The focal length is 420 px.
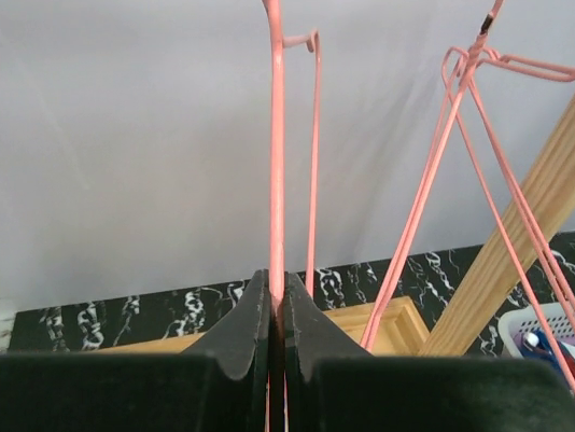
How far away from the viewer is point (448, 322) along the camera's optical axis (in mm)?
513

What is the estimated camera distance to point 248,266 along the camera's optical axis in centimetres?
71.1

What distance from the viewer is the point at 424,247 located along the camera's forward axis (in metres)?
0.80

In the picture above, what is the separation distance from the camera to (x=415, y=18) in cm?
48.2

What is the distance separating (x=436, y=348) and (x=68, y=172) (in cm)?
51.2

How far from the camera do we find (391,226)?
0.73 m

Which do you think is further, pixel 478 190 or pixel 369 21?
pixel 478 190

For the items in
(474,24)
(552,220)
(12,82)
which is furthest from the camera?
(474,24)

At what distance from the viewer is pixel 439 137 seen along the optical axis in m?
0.62

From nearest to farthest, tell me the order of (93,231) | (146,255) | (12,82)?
(12,82)
(93,231)
(146,255)

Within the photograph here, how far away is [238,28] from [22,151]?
0.908 ft

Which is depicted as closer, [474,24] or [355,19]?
[355,19]

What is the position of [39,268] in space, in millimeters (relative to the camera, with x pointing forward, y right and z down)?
(596, -357, 76)

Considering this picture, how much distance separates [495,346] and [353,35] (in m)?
0.53

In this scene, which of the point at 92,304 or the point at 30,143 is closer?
the point at 30,143

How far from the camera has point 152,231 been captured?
0.60 m

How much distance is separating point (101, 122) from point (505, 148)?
23.22 inches

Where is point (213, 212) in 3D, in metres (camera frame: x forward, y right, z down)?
(0.606, -0.106, -0.004)

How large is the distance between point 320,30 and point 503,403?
483 mm

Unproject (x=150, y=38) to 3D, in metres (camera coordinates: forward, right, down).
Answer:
(0.425, -0.138, -0.178)

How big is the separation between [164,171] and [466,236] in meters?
0.58

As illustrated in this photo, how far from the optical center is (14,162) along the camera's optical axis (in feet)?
1.55

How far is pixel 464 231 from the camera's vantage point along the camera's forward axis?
0.80 m
